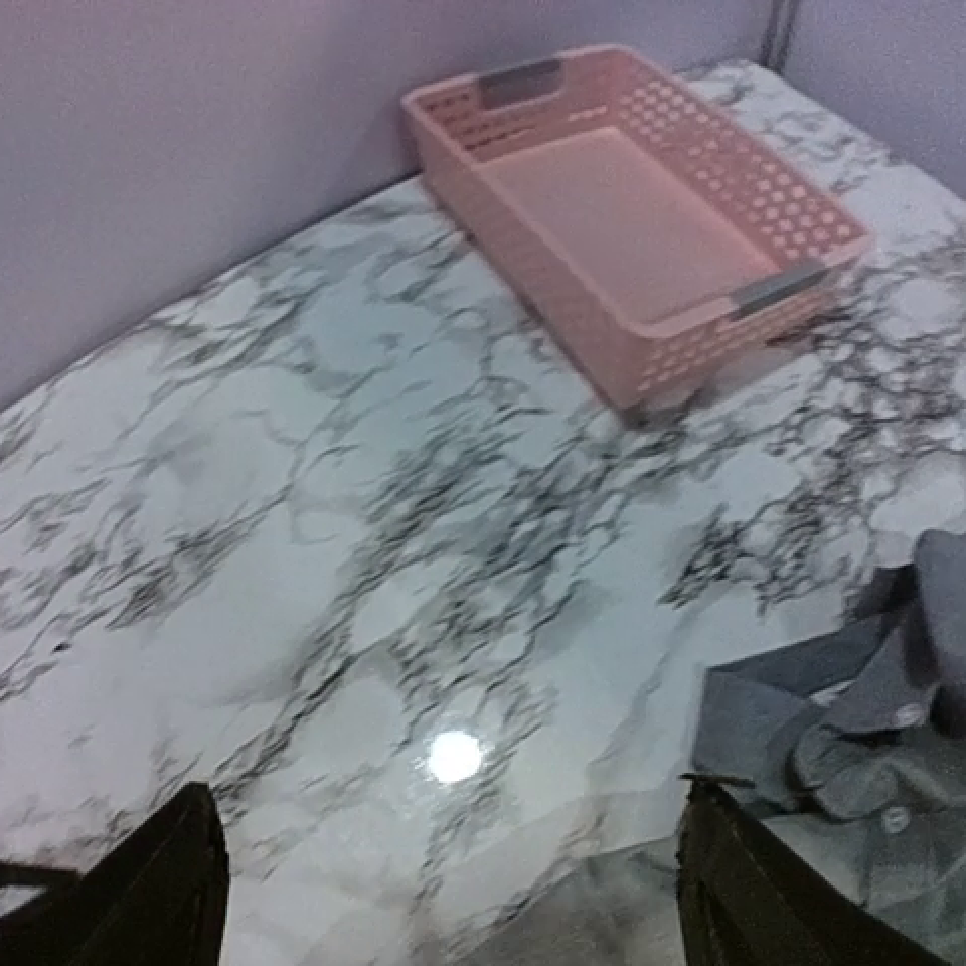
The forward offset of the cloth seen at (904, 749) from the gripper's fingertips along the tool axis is 3.6 inches.
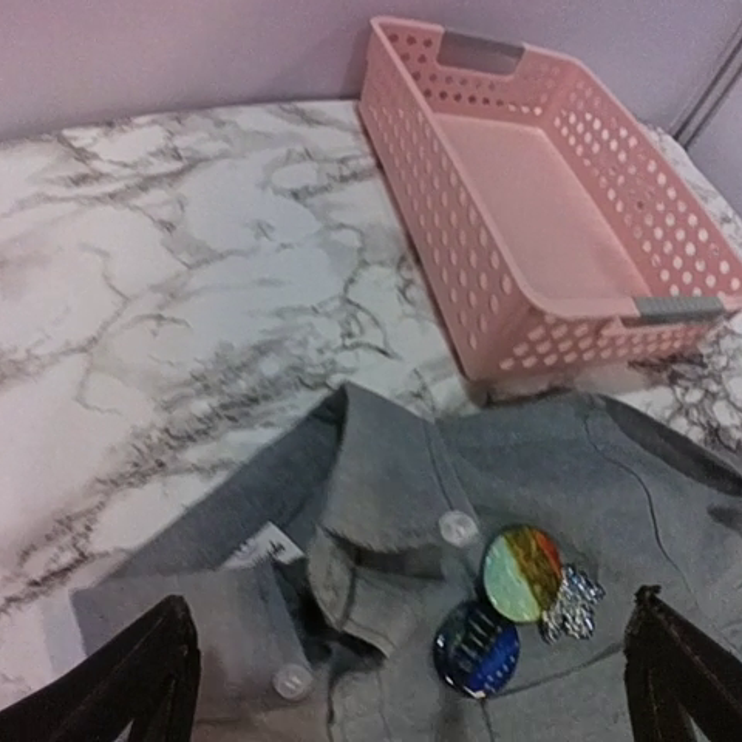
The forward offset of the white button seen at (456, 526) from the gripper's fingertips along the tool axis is 3.2 inches.
